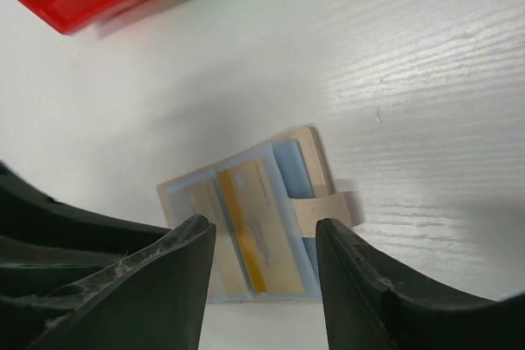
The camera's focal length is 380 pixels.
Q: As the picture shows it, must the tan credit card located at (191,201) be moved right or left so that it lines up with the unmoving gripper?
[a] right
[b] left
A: a
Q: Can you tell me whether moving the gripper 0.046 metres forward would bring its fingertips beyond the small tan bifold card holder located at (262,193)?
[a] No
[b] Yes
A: a
